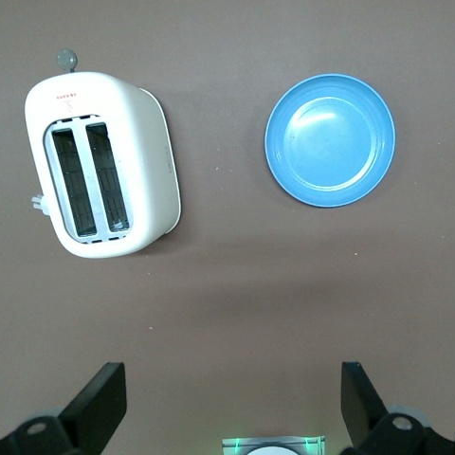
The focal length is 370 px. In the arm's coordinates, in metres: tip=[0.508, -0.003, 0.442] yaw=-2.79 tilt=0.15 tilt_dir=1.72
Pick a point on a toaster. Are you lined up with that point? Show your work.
Toaster: at (98, 132)
Spot straight below the gripper: (259, 206)
Gap right in the picture ≈ -0.190 m
Gap up in the picture ≈ 0.118 m
Picture right, in the arm's axes = (cos(yaw), sin(yaw)) = (cos(-2.79), sin(-2.79)) = (-0.939, -0.344)
Picture up, in the arm's axes = (-sin(yaw), cos(yaw)) = (0.344, -0.939)
Move = gap right × picture right + gap up × picture up = -0.190 × (-0.939, -0.344) + 0.118 × (0.344, -0.939) = (0.219, -0.045) m
New position = tip + move = (0.508, -0.003) + (0.219, -0.045) = (0.727, -0.048) m
Length of the move = √(0.219² + (-0.045)²) = 0.224 m
Lined up (within 0.02 m)? 0.224 ≥ 0.02, so no
